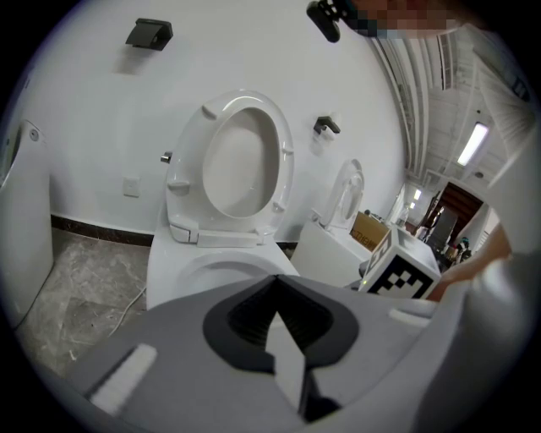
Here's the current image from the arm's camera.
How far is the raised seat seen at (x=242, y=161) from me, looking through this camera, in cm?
About 36.5cm.
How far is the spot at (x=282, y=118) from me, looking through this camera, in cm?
About 35.4cm.
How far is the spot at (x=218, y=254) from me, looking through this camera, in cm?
About 31.7cm.
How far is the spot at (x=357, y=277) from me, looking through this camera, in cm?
About 59.1cm.
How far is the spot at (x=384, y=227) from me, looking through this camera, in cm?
About 98.1cm.
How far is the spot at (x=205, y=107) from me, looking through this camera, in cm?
About 22.5cm.
